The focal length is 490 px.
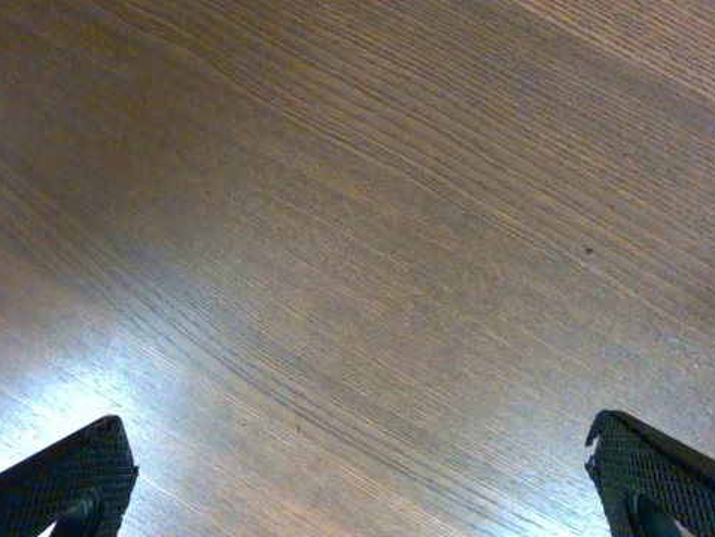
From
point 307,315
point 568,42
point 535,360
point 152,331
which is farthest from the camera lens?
point 152,331

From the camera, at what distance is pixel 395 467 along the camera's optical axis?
304 millimetres

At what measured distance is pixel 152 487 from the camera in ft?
1.13

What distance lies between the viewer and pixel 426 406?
0.29 m

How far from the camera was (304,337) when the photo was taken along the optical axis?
0.30m

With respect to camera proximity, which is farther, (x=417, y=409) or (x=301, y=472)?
(x=301, y=472)

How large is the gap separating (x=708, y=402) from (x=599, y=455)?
0.22m

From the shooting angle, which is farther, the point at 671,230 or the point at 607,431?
the point at 671,230

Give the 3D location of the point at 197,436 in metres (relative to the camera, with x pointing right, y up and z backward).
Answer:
(-0.109, -0.114, -0.330)

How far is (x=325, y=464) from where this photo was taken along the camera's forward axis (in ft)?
1.03

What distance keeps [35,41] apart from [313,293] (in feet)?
0.79

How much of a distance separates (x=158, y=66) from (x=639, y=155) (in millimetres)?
279

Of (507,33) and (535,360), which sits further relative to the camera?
(535,360)

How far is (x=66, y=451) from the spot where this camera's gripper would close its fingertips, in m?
0.05

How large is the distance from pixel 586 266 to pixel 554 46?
0.12 meters

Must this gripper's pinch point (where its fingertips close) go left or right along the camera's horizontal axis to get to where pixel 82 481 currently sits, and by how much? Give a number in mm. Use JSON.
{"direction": "left", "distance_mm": 46}

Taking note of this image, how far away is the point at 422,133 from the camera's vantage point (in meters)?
0.27

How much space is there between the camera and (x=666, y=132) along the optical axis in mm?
243

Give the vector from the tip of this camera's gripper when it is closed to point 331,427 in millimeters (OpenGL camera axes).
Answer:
(-18, -67, -213)

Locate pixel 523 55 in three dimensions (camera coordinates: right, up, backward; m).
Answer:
(0.088, 0.112, -0.252)

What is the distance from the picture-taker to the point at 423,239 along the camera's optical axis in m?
0.28

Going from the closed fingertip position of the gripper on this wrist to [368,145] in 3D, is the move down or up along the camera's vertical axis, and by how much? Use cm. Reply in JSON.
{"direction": "up", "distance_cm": 10.4}

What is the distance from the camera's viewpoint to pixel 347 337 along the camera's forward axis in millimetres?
296

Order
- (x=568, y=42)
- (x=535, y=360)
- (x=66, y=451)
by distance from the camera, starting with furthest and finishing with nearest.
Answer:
1. (x=535, y=360)
2. (x=568, y=42)
3. (x=66, y=451)

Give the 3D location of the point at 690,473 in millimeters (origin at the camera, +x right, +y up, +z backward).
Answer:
(48, -29, -68)

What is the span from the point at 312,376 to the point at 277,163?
5.22 inches

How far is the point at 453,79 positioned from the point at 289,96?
3.68 inches
